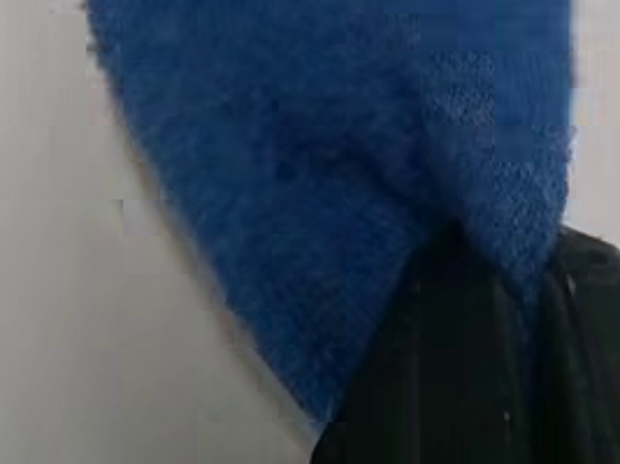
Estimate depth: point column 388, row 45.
~94 millimeters
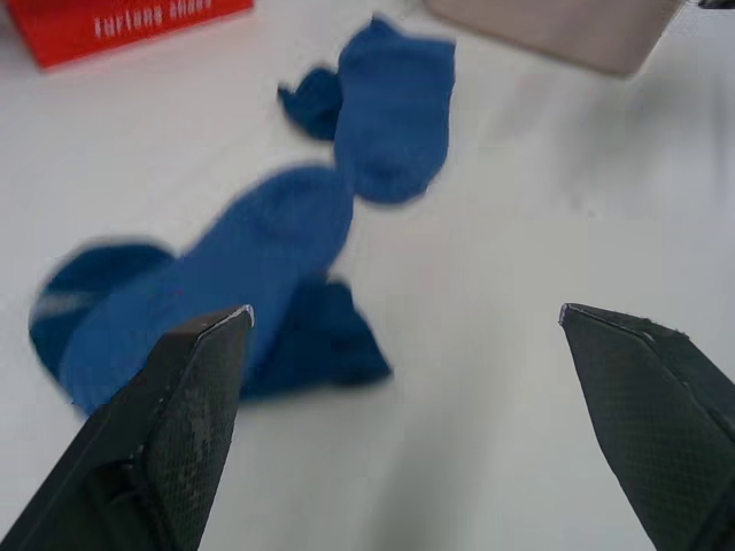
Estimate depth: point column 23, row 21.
~333 millimeters
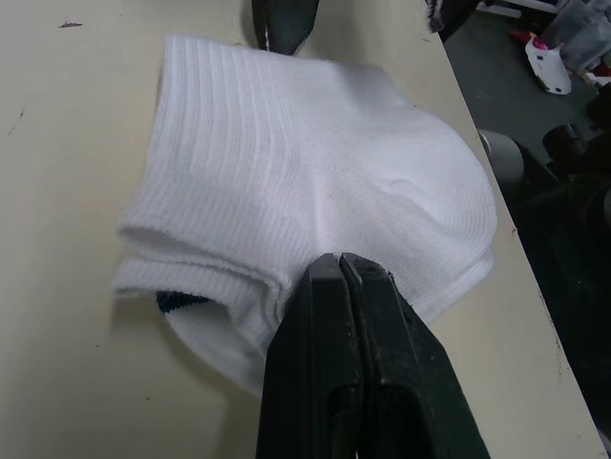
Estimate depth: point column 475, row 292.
~118 millimeters
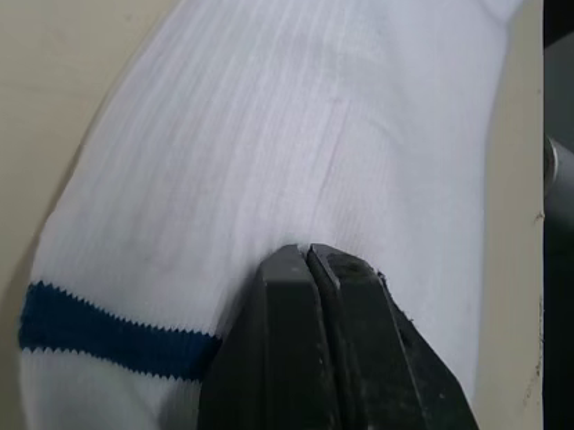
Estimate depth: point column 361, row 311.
~69 millimeters
